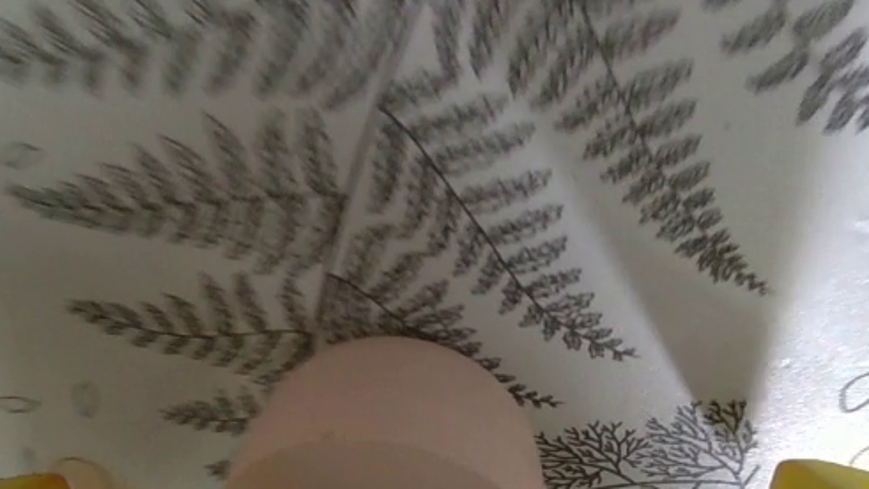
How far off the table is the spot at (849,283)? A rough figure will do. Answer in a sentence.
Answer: Its height is 0 cm.
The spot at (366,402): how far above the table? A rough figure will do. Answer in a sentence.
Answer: Its height is 2 cm.
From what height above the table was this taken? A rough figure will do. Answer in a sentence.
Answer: The camera is at 8 cm.
